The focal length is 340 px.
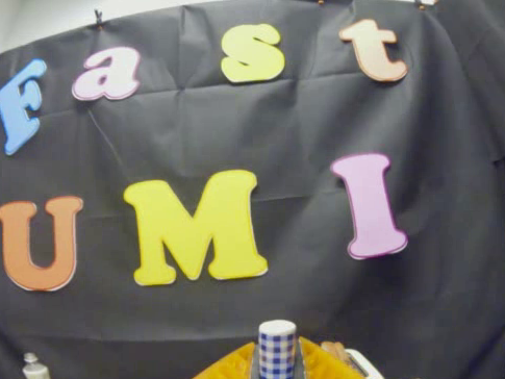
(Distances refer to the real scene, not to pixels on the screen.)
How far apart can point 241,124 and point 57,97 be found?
624 millimetres

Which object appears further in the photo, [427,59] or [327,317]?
[427,59]

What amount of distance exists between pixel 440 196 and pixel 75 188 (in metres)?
1.021

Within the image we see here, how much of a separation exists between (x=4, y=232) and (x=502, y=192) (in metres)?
1.510

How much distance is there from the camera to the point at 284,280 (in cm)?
79.5

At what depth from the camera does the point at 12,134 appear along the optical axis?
894mm

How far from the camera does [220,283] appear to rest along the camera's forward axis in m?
0.798

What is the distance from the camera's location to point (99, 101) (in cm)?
91.3

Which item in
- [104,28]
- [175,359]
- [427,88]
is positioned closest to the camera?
[175,359]

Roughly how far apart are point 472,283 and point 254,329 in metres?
0.610

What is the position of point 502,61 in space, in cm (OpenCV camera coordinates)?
(67.4, -42.5, 66.5)

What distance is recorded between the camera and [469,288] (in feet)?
2.429

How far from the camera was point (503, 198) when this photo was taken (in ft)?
2.530

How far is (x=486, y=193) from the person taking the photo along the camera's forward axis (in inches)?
30.85

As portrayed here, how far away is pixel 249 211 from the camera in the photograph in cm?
84.0

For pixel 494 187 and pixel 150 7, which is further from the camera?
pixel 150 7

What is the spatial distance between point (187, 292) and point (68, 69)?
90.9 centimetres

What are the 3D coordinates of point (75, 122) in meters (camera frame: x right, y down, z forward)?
(-0.538, -0.240, 0.898)

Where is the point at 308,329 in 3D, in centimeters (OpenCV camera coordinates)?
(13.3, 39.9, 76.1)

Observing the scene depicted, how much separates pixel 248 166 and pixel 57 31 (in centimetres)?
100.4

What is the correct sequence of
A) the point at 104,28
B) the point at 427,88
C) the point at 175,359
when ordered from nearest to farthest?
the point at 175,359
the point at 427,88
the point at 104,28

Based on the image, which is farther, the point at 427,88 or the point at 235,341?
the point at 427,88

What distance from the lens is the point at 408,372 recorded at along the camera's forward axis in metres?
0.712
